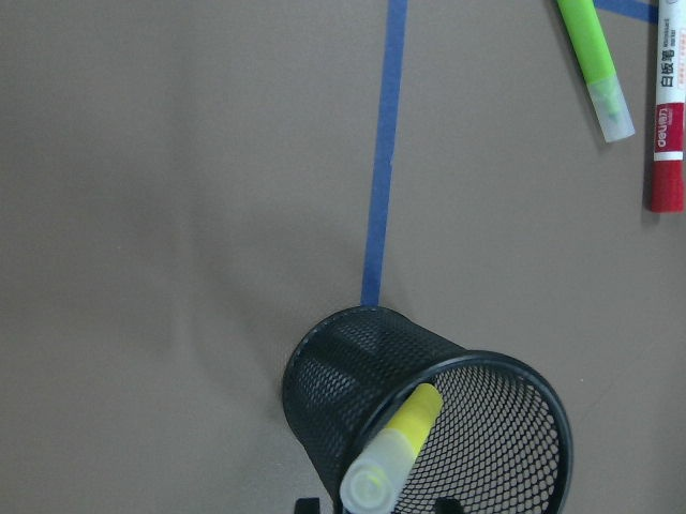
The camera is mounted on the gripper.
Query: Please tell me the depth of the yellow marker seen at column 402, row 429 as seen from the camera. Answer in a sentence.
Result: From where the picture was taken, the yellow marker seen at column 402, row 429 is about 6.7 in away.
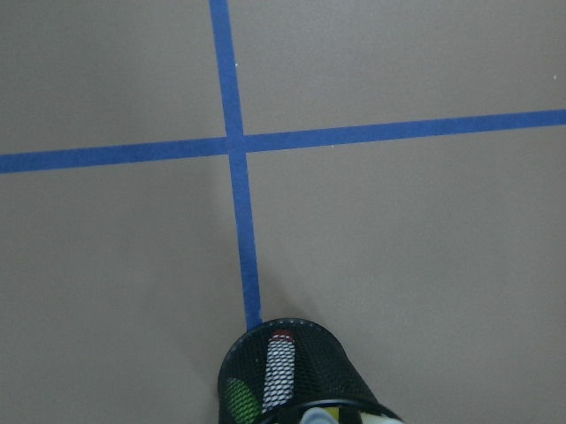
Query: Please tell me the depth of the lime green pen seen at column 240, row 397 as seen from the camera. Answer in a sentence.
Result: From where the picture was taken, the lime green pen seen at column 240, row 397 is about 7.9 in away.
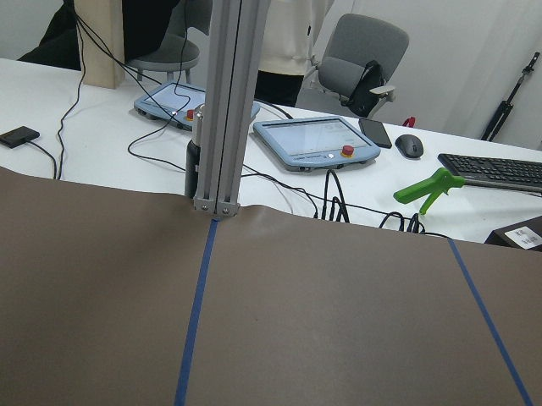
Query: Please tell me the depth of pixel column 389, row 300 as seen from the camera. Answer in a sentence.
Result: From where the picture was taken, pixel column 389, row 300 is about 21.3 in away.
